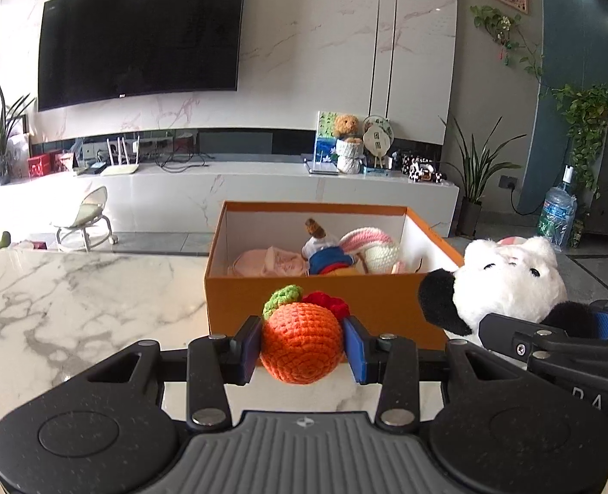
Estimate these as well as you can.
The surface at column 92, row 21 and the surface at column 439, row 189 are 2.10 meters apart.
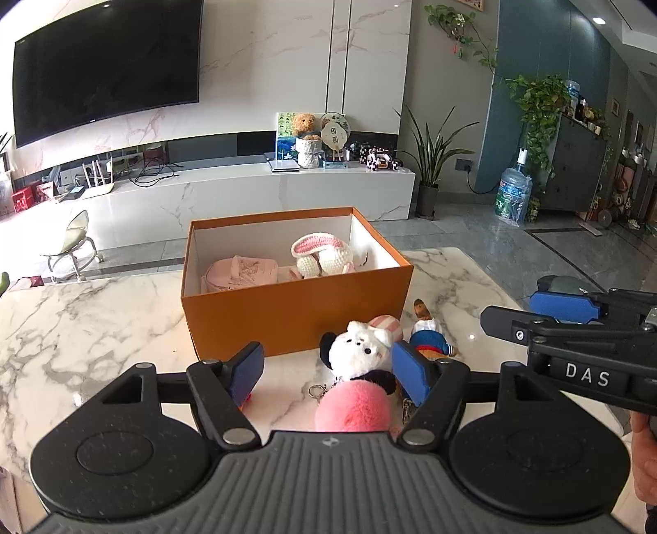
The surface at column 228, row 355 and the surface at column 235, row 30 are 1.65 meters apart.
